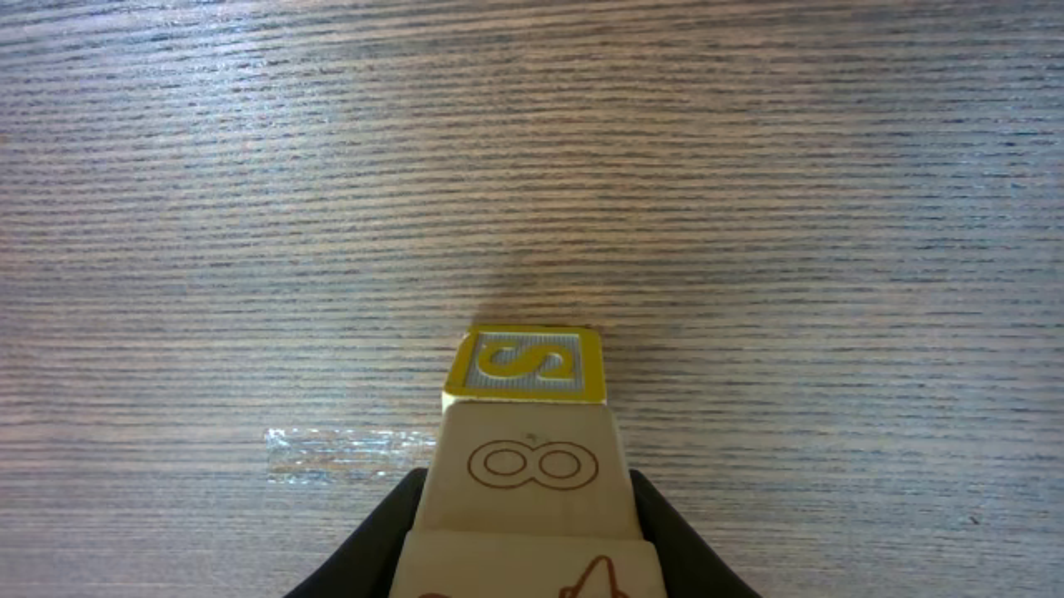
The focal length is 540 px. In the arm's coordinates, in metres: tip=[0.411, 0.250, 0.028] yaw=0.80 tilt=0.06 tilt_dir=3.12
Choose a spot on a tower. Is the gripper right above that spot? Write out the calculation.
Tower: pixel (531, 474)
Spot straight below the gripper: (533, 382)
Gap right in the picture ≈ 0.001 m
Gap up in the picture ≈ 0.013 m, ignoring height (the point only appears below the landing spot because of the viewpoint)
Picture right, in the arm's axes = (cos(yaw), sin(yaw)) = (cos(0.80), sin(0.80)) = (0.697, 0.717)
Picture up, in the arm's axes = (-sin(yaw), cos(yaw)) = (-0.717, 0.697)
Move = gap right × picture right + gap up × picture up = 0.001 × (0.697, 0.717) + 0.013 × (-0.717, 0.697) = (-0.009, 0.010) m
Target = tip + move = (0.411, 0.250) + (-0.009, 0.010) = (0.402, 0.260) m
Length of the move = √((-0.009)² + 0.010²) = 0.013 m
Lined up (within 0.02 m)? 0.013 < 0.02, so yes
